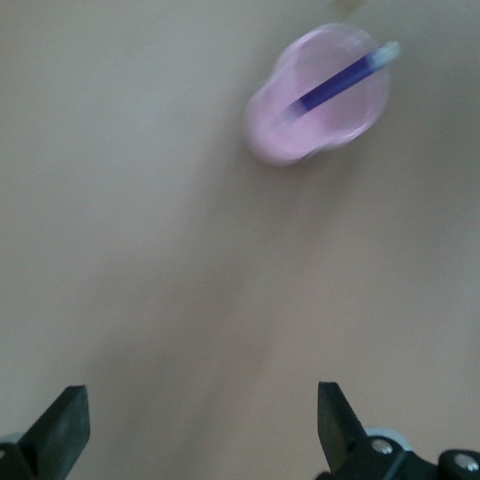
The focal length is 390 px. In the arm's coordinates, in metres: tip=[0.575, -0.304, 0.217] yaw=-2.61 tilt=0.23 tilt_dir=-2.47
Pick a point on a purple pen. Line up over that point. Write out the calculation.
Purple pen: pixel (339, 84)
Going straight down, the gripper lands at: (169, 296)
Gap right in the image ~ 0.118 m
Gap up in the image ~ 0.169 m
Image right, in the arm's axes = (cos(yaw), sin(yaw)) = (cos(-2.61), sin(-2.61)) = (-0.862, -0.507)
Image up, in the arm's axes = (-sin(yaw), cos(yaw)) = (0.507, -0.862)
Move = gap right * image right + gap up * image up = 0.118 * (-0.862, -0.507) + 0.169 * (0.507, -0.862) = (-0.016, -0.206) m
Target = tip + move = (0.575, -0.304) + (-0.016, -0.206) = (0.559, -0.510) m
Length of the move = sqrt((-0.016)**2 + (-0.206)**2) = 0.207 m
Lined up already (within 0.02 m)? 0.207 >= 0.02, so no
